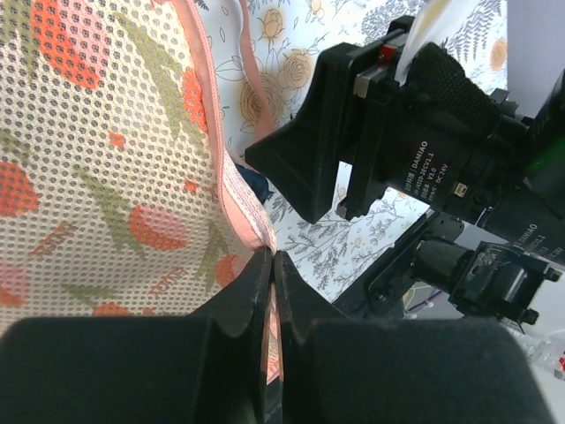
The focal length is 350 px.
Give me the range from the camera to the spot at pixel (420, 88). In meters, please. Digits only.
0.156
At what distance from the camera does the spot at pixel (378, 165) appear (meters)? Digits only.
0.179
Depth to the spot at pixel (466, 177), please. In meters, please. Digits only.
0.156
Need the camera-distance difference: the spot at pixel (98, 309) minus the spot at pixel (42, 38). In meters, please. Digits only.
0.037
